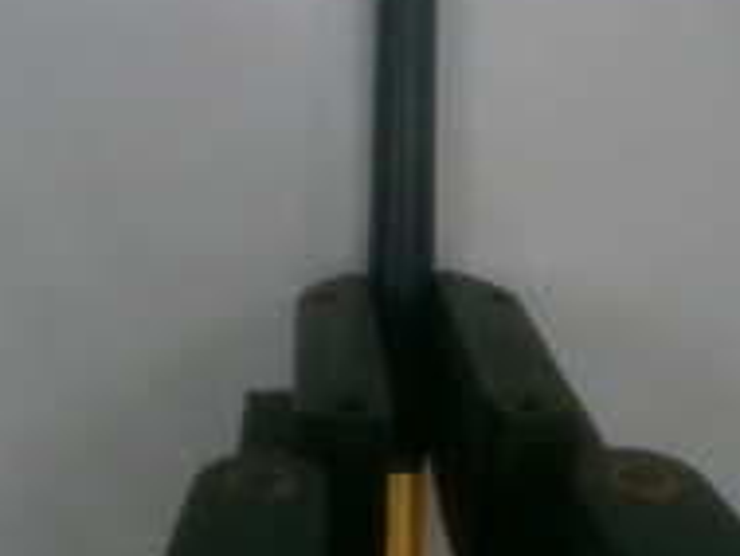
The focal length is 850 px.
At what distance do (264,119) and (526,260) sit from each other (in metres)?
0.038

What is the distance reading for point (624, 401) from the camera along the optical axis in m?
0.114

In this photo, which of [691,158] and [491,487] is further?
[691,158]

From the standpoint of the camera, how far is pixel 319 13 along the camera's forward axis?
105mm

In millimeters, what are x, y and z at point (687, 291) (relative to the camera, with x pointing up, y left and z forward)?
(-2, -41, 112)

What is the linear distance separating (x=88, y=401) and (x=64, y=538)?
0.020 m

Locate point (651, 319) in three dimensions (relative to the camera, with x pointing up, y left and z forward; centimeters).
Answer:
(-0.5, -3.6, 11.2)

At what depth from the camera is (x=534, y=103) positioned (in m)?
0.108

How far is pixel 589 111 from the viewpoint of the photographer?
0.354 feet

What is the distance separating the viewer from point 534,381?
0.247 feet

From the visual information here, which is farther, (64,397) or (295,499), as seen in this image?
(64,397)

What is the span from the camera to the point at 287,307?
0.110 metres

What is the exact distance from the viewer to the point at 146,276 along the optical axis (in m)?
0.109

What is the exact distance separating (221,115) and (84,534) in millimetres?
60

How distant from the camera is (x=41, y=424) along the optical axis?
11.2cm

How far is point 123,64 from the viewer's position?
10.5cm

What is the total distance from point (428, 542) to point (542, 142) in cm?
5.1

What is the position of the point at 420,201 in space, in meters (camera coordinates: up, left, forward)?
(0.009, -0.006, 0.101)

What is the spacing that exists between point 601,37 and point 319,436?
6.5 centimetres
